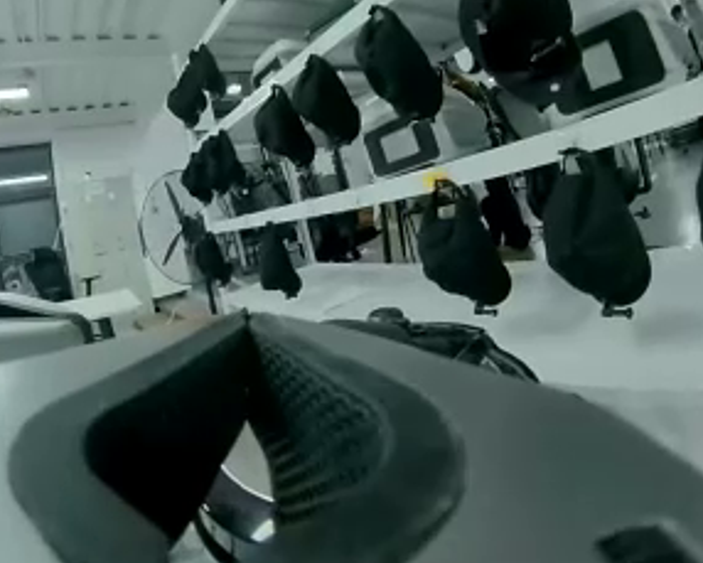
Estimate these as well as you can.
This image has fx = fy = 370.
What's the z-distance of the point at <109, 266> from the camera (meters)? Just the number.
3.78
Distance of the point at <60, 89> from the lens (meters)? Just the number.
2.91
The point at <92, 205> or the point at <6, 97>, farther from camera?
point at <92, 205>
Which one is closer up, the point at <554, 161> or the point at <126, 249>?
point at <554, 161>
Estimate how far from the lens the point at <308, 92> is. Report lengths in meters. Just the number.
0.83
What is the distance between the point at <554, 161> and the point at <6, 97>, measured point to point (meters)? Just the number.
3.77
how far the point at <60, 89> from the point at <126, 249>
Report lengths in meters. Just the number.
2.07
